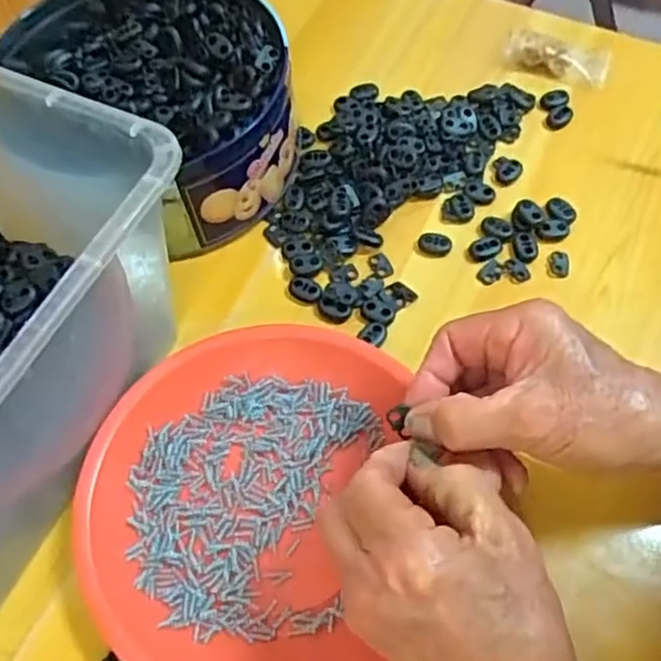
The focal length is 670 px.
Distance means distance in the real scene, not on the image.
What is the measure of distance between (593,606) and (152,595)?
0.746 feet

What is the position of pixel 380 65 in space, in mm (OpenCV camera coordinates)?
(41, -216, 560)

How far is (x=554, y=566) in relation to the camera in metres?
0.357

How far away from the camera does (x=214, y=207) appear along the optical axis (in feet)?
1.367

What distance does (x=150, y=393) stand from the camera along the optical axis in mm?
371

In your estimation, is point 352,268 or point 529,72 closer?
point 352,268

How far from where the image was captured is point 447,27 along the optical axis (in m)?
0.550

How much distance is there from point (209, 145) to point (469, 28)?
0.264 meters

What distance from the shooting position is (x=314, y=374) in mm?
385

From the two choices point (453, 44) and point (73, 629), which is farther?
point (453, 44)

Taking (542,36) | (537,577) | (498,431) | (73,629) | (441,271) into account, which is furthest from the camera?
(542,36)

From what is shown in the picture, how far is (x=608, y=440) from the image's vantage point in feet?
0.900

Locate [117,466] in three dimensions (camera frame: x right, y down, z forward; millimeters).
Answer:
(-113, 73, 358)

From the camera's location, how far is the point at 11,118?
13.25 inches

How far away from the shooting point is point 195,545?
34.7 centimetres

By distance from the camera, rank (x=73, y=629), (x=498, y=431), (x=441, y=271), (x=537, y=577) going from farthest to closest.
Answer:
(x=441, y=271)
(x=73, y=629)
(x=498, y=431)
(x=537, y=577)

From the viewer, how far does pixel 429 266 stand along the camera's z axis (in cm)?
43.8

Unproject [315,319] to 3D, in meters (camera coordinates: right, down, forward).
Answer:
(-0.009, -0.007, 0.420)

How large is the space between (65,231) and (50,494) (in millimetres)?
151

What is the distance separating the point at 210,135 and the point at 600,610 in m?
0.340

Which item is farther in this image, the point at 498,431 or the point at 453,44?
the point at 453,44

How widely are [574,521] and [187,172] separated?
0.951ft
